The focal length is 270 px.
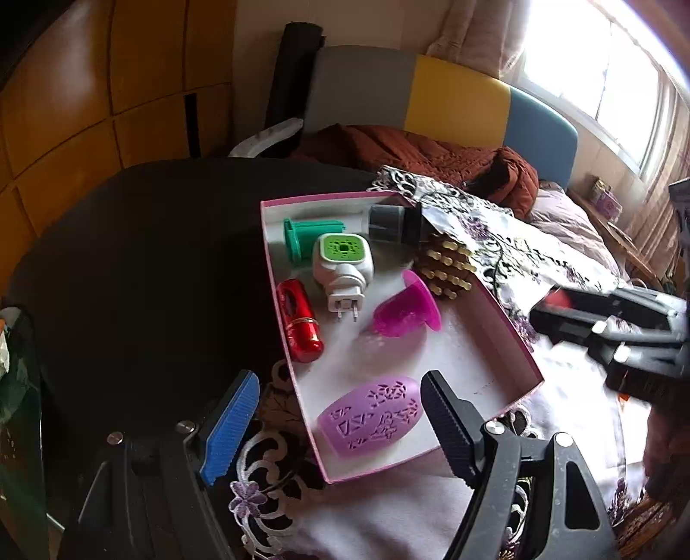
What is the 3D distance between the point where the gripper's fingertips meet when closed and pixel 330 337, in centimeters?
8.4

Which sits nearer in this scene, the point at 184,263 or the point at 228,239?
the point at 184,263

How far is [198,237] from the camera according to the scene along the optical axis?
295mm

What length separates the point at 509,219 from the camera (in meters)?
0.434

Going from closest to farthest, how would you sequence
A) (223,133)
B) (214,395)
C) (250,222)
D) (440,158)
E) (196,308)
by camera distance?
(214,395), (196,308), (250,222), (440,158), (223,133)

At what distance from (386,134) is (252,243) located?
2.149 ft

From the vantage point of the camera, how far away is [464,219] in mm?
393

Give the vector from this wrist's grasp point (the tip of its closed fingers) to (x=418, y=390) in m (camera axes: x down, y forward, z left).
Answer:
(0.020, 0.021, -0.049)

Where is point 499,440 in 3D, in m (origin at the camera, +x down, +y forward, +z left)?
(0.041, 0.060, -0.047)

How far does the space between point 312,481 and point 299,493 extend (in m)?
0.012

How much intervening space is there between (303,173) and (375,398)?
1.369 ft

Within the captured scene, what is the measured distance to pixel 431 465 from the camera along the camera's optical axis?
0.150 meters

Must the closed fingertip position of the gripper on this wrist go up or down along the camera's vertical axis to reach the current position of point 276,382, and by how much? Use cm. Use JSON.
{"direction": "down", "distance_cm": 2.5}

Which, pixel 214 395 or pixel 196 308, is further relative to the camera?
pixel 196 308

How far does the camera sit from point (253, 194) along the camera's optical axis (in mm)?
373

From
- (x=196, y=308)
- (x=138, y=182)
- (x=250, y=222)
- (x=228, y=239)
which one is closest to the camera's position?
(x=196, y=308)

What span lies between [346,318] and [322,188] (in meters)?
0.264

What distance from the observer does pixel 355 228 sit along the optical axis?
1.055ft

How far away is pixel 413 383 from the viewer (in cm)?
15.4

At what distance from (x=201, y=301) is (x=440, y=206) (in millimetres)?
380

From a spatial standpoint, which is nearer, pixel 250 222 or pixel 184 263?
pixel 184 263

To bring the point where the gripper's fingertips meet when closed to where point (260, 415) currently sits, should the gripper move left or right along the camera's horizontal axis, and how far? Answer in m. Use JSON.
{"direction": "left", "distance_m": 0.055}

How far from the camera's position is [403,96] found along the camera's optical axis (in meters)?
0.724

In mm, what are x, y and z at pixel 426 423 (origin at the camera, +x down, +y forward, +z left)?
(89, 171, -63)

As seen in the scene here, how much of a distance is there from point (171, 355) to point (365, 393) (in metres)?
0.164

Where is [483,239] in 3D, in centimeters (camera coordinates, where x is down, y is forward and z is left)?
(-9.4, 35.6, -22.1)

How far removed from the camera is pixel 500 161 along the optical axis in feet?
2.007
